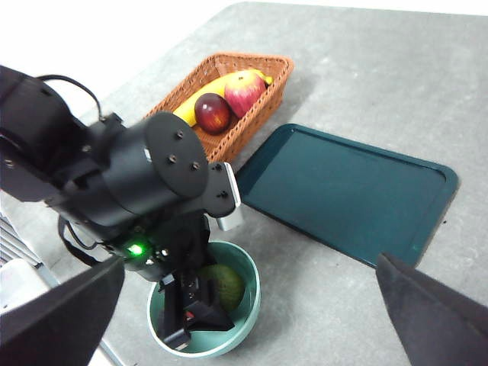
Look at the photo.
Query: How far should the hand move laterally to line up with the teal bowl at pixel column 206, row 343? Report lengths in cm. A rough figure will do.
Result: It's 4 centimeters to the left.
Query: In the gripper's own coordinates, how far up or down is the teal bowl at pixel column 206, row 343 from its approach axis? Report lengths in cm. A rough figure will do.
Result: It's 20 centimeters down.
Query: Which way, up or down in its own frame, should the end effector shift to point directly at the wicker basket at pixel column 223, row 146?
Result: Move the gripper down.
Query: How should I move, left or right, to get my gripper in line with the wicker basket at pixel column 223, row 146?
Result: Confirmed: left.
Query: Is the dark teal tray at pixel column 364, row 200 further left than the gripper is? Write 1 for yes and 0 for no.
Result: 0
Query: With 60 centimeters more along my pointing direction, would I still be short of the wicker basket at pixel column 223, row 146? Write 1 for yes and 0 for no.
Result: 0
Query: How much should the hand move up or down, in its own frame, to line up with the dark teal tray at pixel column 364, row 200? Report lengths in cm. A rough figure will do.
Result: Move 10 centimeters down.
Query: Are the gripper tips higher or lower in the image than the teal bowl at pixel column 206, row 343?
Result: The gripper tips are higher in the image.
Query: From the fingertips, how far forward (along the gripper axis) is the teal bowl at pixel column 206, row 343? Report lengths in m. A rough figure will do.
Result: Close to 0.16 meters.
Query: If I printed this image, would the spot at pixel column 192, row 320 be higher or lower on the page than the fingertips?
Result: In the image, the spot at pixel column 192, row 320 appears lower than the fingertips.
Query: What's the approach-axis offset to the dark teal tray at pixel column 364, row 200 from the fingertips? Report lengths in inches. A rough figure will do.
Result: Around 11 inches forward.
